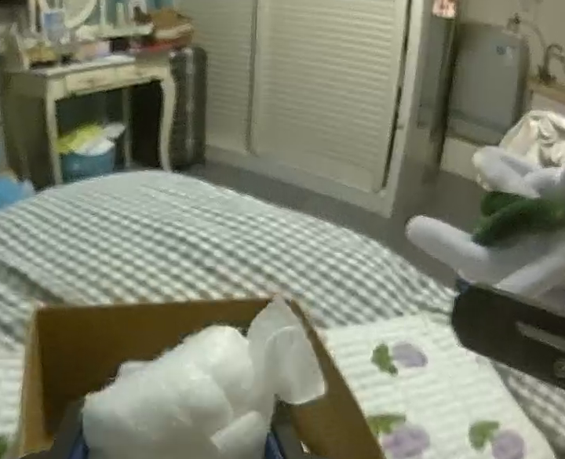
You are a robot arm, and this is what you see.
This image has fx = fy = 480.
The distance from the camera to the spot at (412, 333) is 548 millimeters.
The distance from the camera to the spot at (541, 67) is 3084 millimeters.
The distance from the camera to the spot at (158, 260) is 581 millimeters.
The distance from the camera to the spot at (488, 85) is 2993 millimeters.
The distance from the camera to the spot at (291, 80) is 2476 millimeters.
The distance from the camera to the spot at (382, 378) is 475 millimeters.
